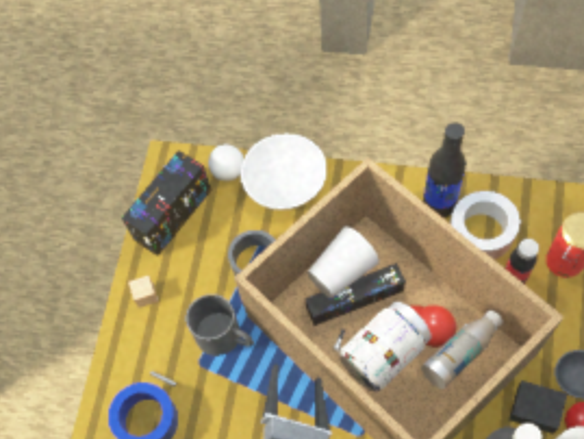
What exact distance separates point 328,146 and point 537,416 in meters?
1.550

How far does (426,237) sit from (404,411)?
291 mm

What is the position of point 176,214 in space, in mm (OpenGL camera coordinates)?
(-210, 9, -1435)

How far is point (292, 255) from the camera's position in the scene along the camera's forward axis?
1318 millimetres

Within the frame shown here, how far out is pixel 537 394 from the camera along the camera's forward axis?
124.7 cm

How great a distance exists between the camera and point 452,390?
1292mm

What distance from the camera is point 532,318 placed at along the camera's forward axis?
3.996 feet

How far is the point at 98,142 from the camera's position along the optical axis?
273.2 centimetres

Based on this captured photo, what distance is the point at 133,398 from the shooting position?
51.08 inches

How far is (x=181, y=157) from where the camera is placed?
1.442 metres

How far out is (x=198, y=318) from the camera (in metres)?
1.362

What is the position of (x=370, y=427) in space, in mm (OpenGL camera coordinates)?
(125, -328, -1216)

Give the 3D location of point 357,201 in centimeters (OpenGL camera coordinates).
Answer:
(11.2, 3.0, -137.8)

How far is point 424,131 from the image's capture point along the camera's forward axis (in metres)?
2.655
